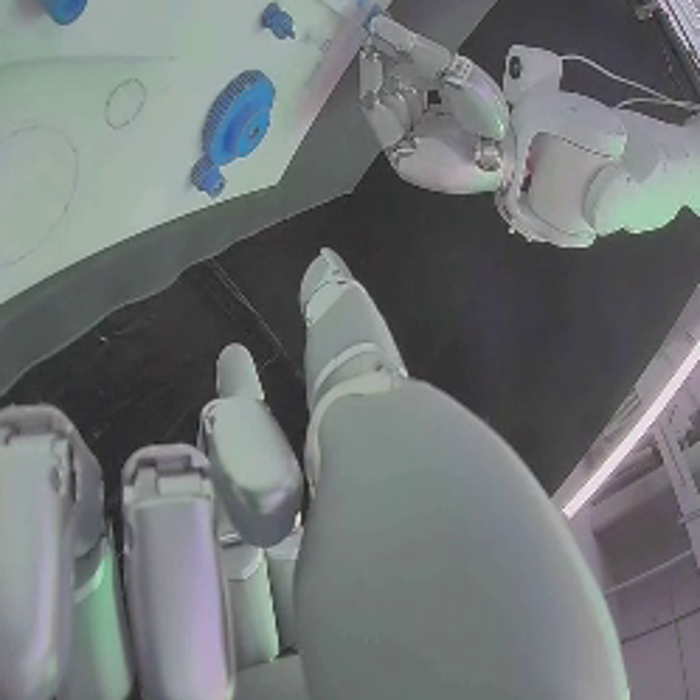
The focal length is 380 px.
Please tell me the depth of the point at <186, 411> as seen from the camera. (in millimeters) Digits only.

760

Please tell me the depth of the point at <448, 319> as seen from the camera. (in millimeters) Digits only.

1109

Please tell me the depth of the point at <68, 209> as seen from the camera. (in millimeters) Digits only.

165

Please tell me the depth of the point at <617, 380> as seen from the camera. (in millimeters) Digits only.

1148

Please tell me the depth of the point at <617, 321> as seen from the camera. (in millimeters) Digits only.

1118

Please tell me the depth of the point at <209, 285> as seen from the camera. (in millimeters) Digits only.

797

